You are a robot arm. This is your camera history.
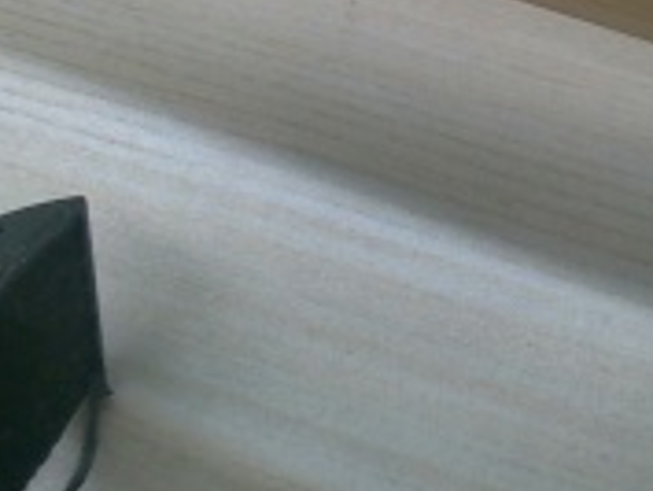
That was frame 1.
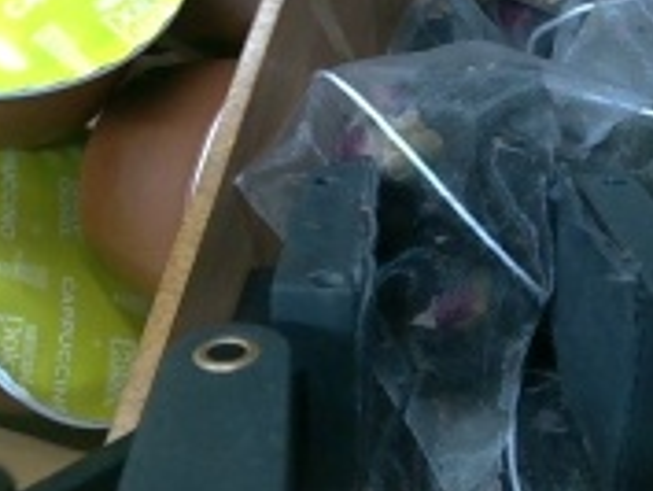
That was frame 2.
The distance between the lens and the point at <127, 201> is 11.9 cm.
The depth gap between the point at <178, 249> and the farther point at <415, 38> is 4.8 cm.
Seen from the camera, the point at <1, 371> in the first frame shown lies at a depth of 7.1 cm.
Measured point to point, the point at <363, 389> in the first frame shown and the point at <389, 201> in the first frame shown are 2.5 cm apart.
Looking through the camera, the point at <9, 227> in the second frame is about 12.4 cm away.
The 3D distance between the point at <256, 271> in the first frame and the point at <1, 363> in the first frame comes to 4.1 cm.
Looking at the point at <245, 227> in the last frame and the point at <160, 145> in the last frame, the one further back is the point at <160, 145> in the last frame.
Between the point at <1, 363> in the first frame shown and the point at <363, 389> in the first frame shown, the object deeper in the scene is the point at <363, 389> in the first frame shown.
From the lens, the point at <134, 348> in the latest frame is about 13.6 cm away.
